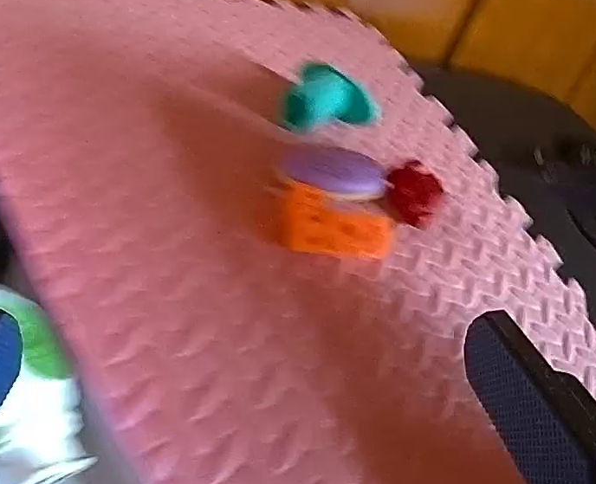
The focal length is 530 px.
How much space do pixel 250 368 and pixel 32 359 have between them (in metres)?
0.11

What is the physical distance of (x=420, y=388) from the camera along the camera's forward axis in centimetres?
27.4

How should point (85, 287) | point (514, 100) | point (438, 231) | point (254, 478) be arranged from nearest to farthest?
point (254, 478)
point (85, 287)
point (438, 231)
point (514, 100)

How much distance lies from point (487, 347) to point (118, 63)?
34.5 centimetres

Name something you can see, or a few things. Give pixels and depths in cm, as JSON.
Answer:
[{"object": "mat", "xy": [204, 330], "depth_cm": 25.0}]

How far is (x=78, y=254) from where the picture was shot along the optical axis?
0.810ft

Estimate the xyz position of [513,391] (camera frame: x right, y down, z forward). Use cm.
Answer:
(4.0, 2.9, 9.1)

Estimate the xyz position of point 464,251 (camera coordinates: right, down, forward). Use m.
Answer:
(0.118, 0.009, 0.366)

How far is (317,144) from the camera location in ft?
1.26

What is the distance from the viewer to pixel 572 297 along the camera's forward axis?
14.89 inches

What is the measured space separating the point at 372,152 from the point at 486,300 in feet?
0.47

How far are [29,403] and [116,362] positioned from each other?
70 mm

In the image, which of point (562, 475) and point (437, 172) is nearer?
point (562, 475)

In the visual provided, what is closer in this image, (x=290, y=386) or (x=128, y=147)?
(x=290, y=386)

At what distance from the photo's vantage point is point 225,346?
0.25m

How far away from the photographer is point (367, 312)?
0.30 meters

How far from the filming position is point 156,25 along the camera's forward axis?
0.41m

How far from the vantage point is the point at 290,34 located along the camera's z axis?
0.49m
